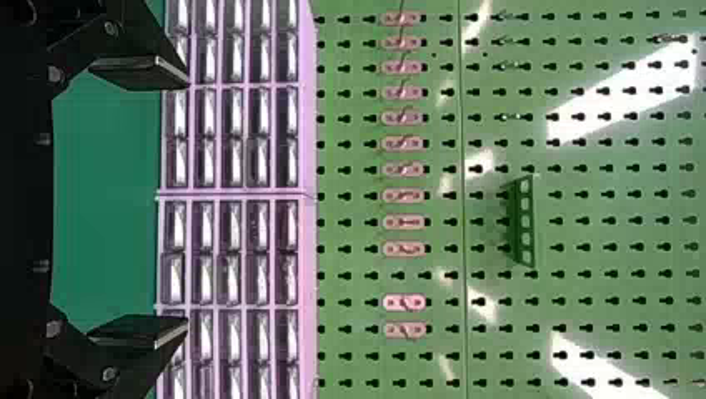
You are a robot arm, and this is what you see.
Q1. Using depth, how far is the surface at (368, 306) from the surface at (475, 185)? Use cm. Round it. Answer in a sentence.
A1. A string stretched from the surface at (368, 306) to the surface at (475, 185) would measure 30 cm.

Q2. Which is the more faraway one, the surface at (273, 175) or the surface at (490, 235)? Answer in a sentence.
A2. Depth comparison of the surface at (273, 175) and the surface at (490, 235): the farther is the surface at (490, 235).

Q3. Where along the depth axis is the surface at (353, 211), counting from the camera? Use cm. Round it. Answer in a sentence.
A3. From the lens, the surface at (353, 211) is about 68 cm away.

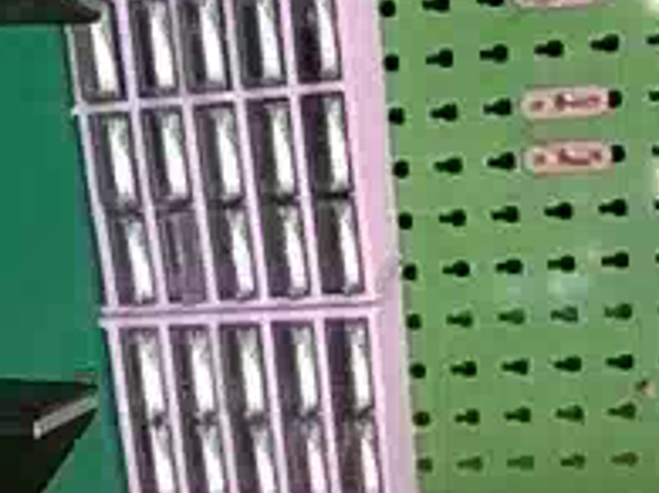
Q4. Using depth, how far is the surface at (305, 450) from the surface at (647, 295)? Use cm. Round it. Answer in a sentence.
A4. A string stretched from the surface at (305, 450) to the surface at (647, 295) would measure 34 cm.

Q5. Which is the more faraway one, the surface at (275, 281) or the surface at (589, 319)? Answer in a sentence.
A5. Depth comparison of the surface at (275, 281) and the surface at (589, 319): the farther is the surface at (589, 319).

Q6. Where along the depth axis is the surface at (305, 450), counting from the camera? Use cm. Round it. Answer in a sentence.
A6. From the lens, the surface at (305, 450) is about 59 cm away.

